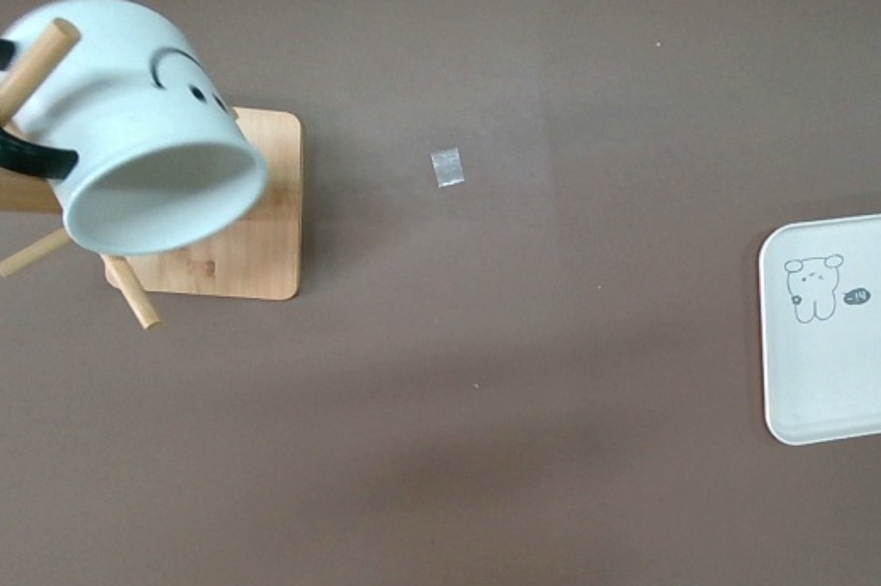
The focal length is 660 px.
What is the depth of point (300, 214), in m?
0.570
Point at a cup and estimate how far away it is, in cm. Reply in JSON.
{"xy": [131, 121], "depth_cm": 26.3}
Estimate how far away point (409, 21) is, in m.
0.556
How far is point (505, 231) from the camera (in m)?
0.596
